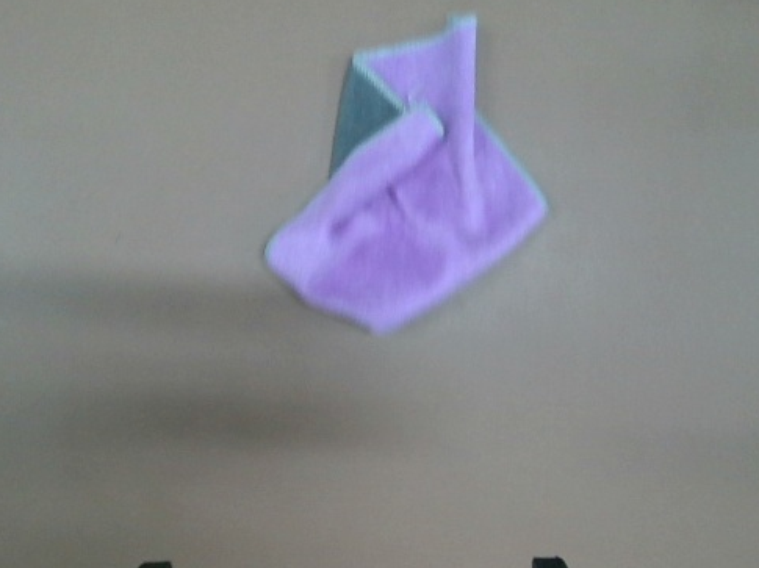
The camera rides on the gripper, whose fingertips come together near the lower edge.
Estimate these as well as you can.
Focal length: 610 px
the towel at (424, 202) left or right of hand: Right.
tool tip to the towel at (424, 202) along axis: 28.3 cm.
